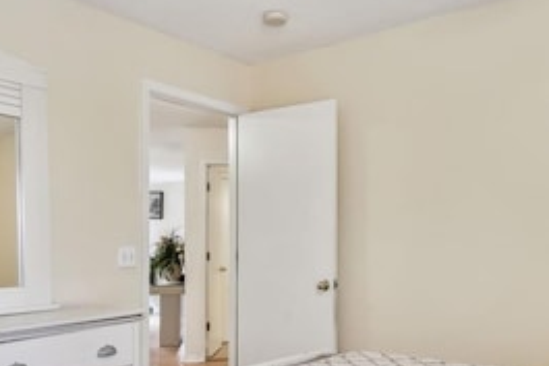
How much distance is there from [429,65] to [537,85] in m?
0.63

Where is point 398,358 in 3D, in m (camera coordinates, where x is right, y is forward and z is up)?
(0.56, 2.43, -0.79)

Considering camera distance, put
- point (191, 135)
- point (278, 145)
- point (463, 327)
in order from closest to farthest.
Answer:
point (463, 327), point (278, 145), point (191, 135)

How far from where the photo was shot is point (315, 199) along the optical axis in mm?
3612

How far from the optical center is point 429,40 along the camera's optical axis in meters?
3.38

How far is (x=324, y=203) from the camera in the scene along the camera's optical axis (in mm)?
3565

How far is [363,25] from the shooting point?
138 inches

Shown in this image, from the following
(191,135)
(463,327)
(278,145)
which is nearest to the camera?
(463,327)

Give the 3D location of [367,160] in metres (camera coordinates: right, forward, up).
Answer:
(0.58, 3.56, 0.12)

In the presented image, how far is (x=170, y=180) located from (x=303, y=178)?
6.01 metres

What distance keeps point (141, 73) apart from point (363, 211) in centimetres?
152

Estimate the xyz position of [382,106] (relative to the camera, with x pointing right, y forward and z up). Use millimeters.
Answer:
(662, 3539, 433)

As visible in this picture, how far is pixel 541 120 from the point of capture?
292 centimetres

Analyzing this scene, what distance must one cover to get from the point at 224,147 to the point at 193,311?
1.74m

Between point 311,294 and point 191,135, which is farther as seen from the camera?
point 191,135

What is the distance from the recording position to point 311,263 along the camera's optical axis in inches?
140

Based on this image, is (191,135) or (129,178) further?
(191,135)

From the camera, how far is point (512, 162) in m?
2.99

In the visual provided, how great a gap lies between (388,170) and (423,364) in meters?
1.42

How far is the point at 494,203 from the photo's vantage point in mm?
3020

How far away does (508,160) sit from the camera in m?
3.00

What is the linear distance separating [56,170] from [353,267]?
1753mm
